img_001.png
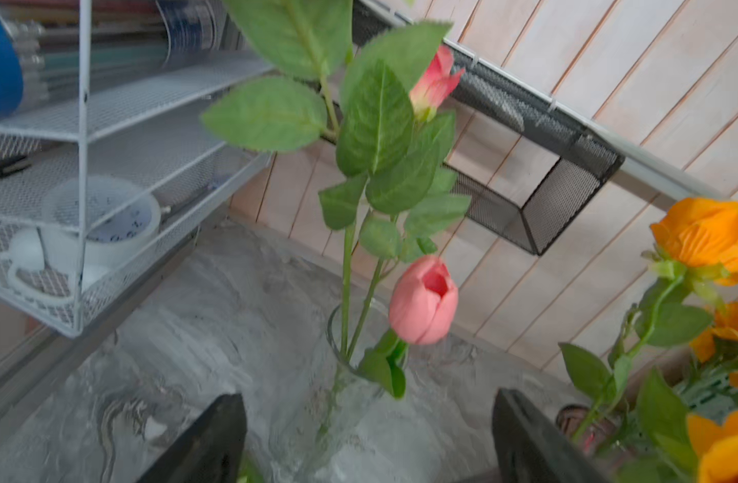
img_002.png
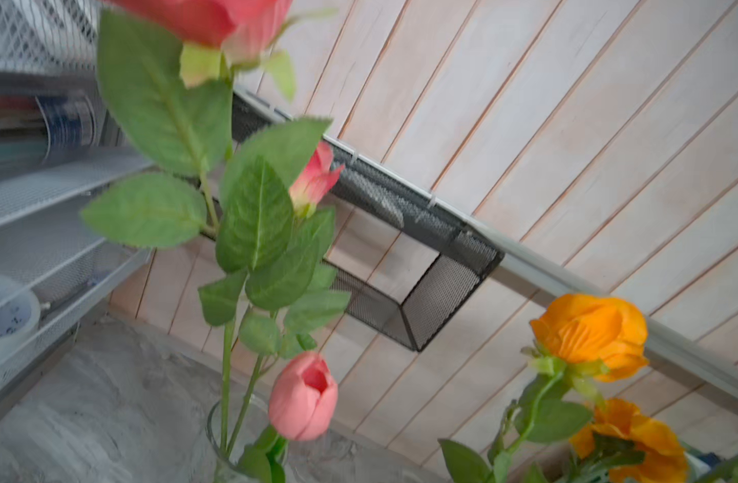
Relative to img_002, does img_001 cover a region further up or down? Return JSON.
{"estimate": "down"}
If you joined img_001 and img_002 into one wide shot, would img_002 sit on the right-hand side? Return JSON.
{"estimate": "yes"}
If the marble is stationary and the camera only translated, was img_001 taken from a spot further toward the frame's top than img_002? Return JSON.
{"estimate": "no"}
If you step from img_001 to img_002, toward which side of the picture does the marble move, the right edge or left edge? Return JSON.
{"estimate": "left edge"}
